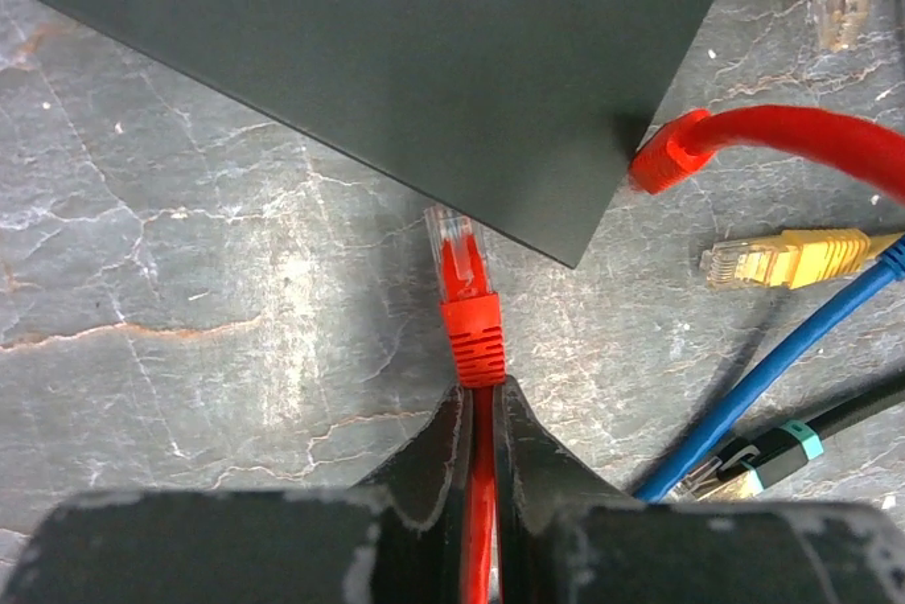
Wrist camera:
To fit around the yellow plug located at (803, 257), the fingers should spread 1.4 cm.
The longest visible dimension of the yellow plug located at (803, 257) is 4.5 cm.
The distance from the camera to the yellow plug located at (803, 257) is 14.5 cm.
